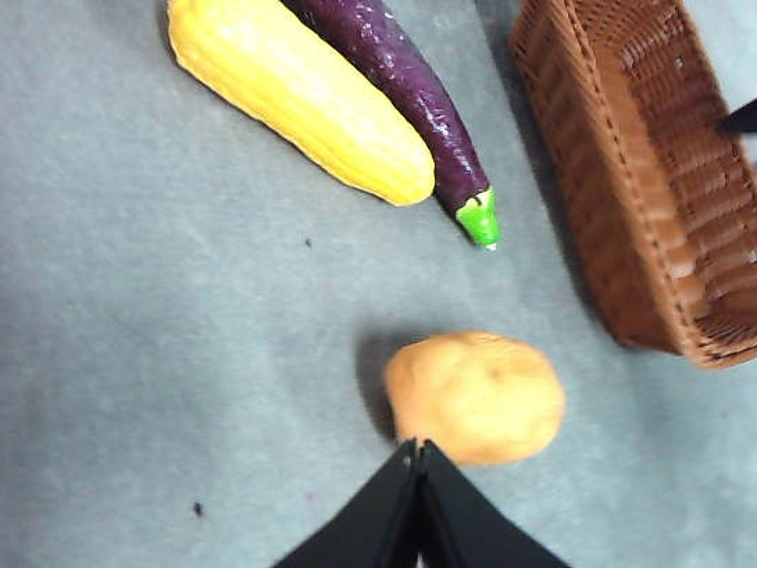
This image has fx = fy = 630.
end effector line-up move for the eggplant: 0.006 m left and 0.073 m up
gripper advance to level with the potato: 0.105 m
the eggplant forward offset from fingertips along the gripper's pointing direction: 0.216 m
